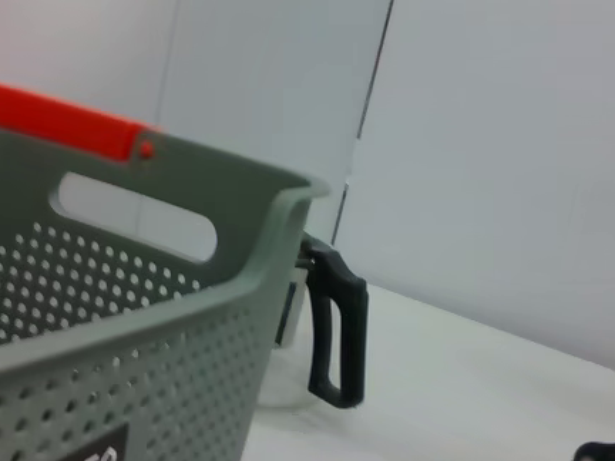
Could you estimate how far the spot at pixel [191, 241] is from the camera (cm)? 79.0 centimetres
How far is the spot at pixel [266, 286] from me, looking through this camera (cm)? 36.2 centimetres
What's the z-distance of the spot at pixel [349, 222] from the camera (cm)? 104.7 centimetres
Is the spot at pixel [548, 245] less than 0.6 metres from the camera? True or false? false
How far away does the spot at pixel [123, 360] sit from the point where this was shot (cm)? 28.4 centimetres
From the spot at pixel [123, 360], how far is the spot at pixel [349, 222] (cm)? 77.4 centimetres
